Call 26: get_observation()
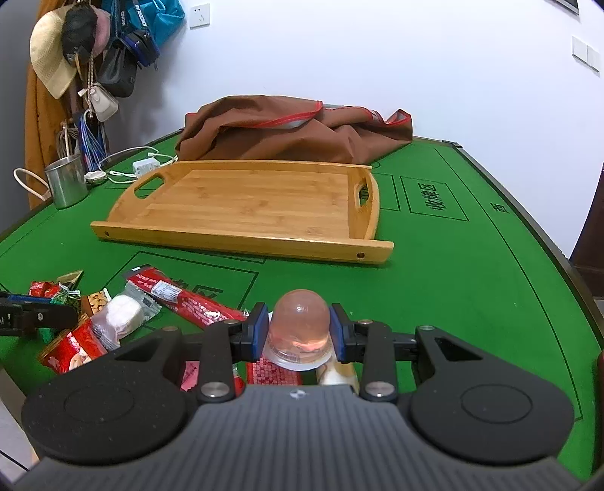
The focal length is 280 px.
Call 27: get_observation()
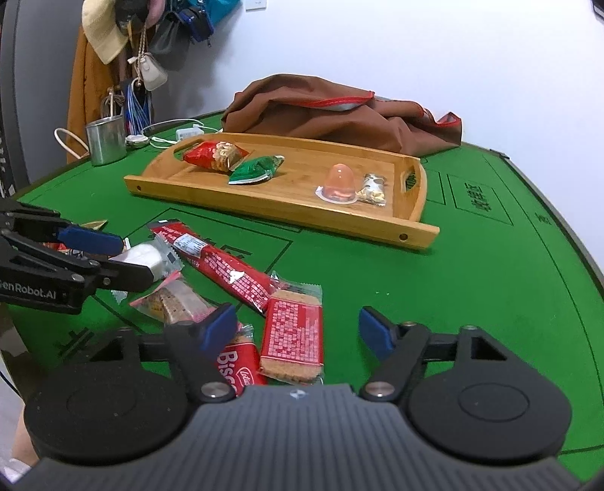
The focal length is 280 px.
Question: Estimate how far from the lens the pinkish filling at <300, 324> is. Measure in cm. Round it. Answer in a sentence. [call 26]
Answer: It's about 13 centimetres away.

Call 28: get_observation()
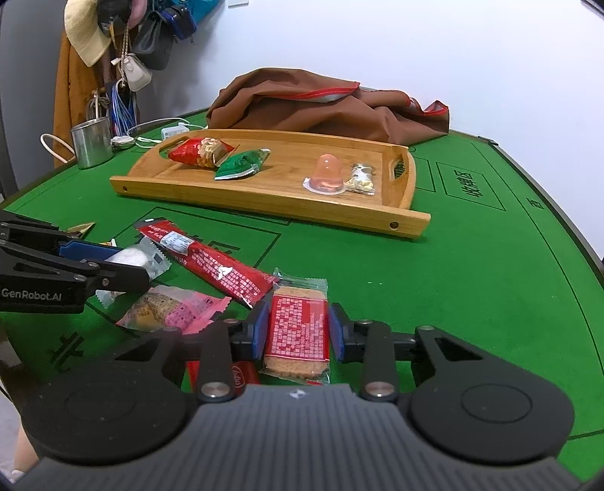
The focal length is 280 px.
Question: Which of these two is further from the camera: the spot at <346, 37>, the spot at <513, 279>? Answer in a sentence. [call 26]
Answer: My answer is the spot at <346, 37>.

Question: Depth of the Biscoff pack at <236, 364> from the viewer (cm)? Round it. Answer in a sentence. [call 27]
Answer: That's 14 centimetres.

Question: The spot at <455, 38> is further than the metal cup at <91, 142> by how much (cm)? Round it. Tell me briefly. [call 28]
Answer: Close to 17 centimetres.

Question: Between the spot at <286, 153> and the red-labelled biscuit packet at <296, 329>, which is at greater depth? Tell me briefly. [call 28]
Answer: Farther: the spot at <286, 153>

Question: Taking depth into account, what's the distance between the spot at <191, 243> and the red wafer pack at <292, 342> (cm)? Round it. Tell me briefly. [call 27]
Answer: approx 13 centimetres

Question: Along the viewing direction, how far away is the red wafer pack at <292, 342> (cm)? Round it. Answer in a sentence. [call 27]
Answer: It's 13 centimetres away.

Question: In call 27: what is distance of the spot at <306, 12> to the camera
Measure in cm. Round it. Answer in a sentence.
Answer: It's roughly 73 centimetres from the lens.

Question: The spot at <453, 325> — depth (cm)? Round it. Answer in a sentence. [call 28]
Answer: It's roughly 17 centimetres from the lens.

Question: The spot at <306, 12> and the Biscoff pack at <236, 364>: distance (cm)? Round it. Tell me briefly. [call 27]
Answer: Somewhere around 103 centimetres.

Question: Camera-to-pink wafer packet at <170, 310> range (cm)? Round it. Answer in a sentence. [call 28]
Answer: That's 14 centimetres.

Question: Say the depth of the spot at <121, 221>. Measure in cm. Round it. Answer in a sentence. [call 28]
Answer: It's roughly 27 centimetres from the lens.

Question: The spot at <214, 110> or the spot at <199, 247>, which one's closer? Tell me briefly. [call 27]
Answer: Should be the spot at <199, 247>.

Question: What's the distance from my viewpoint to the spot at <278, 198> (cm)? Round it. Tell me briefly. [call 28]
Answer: 26 centimetres or so.

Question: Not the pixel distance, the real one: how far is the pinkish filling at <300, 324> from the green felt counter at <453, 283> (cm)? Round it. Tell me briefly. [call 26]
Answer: Around 20 centimetres, point to point.

